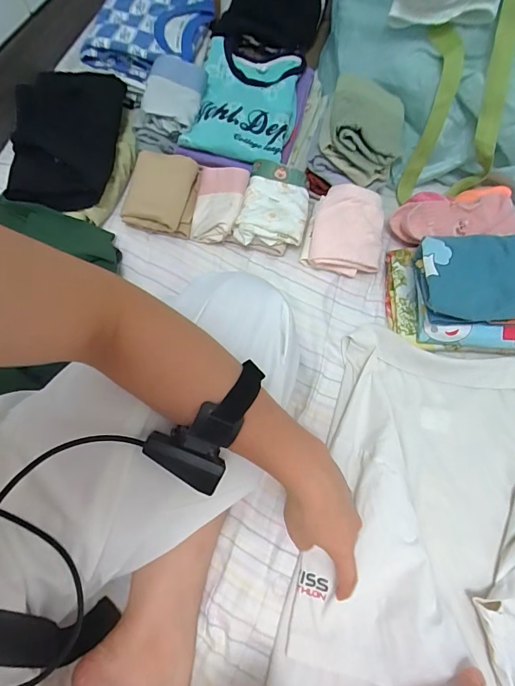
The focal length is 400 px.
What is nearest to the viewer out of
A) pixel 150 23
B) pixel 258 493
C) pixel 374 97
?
pixel 258 493

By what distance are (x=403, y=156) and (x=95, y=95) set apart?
46.7 centimetres

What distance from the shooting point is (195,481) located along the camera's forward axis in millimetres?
332

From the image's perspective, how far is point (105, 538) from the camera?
36.5 centimetres

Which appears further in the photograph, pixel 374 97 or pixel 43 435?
pixel 374 97

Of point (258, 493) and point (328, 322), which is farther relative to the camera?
point (328, 322)

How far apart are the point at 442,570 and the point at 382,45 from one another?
2.102ft

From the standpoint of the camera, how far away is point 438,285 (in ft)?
1.397

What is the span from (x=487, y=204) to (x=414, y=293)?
0.496 ft

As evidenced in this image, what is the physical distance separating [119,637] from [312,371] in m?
0.336

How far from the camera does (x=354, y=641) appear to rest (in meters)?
0.384

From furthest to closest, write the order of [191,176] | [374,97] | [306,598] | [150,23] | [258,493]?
[150,23], [191,176], [374,97], [258,493], [306,598]

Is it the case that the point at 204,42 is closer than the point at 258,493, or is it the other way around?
the point at 258,493

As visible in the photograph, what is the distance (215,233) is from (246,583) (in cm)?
41.7

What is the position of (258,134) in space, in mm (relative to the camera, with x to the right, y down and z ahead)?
(1, -295, 565)

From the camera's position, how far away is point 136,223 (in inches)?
22.11

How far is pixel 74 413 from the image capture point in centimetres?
36.3

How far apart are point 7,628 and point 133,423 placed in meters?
0.172

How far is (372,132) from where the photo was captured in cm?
53.7

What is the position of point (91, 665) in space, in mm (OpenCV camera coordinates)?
(-152, 296, 366)

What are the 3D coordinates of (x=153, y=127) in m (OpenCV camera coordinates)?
(-0.149, -0.307, 0.568)

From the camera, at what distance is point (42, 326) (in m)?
0.251

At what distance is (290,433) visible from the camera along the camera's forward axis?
320 mm
